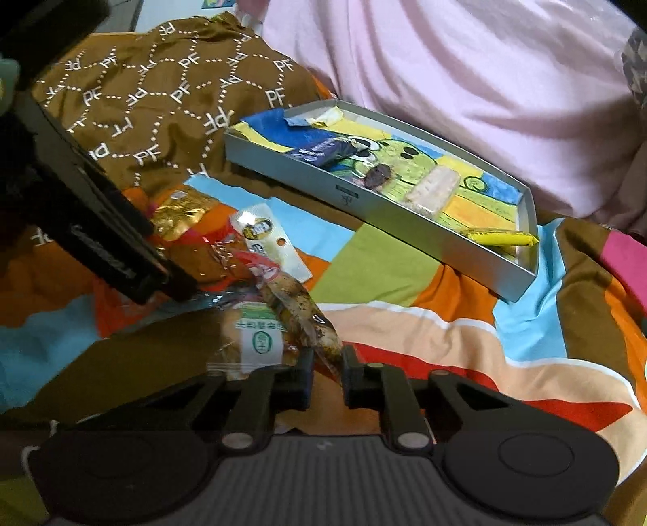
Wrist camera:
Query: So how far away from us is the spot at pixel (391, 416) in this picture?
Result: About 6.5 cm.
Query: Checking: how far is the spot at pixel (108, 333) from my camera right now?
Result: About 15.4 cm.
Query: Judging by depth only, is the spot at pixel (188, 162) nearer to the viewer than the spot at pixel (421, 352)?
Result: No.
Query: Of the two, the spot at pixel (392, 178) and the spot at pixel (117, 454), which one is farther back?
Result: The spot at pixel (392, 178).
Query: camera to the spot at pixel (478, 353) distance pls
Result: About 19.1 cm.
